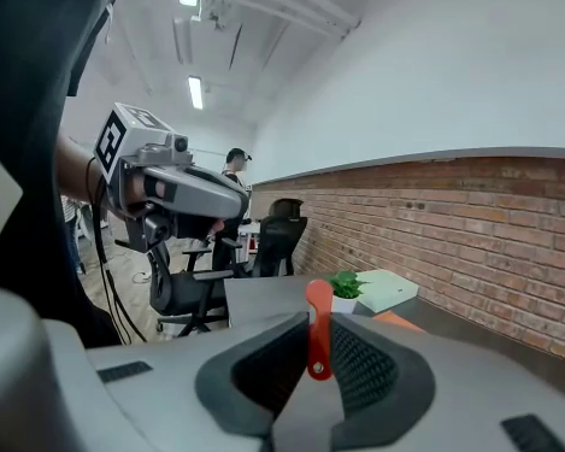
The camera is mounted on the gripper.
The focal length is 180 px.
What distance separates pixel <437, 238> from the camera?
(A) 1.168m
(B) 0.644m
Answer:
B
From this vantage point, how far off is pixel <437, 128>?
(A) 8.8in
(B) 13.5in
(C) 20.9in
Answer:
C
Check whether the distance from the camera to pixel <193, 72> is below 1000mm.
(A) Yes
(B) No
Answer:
B
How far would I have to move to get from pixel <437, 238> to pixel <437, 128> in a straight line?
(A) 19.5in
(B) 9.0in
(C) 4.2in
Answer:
A
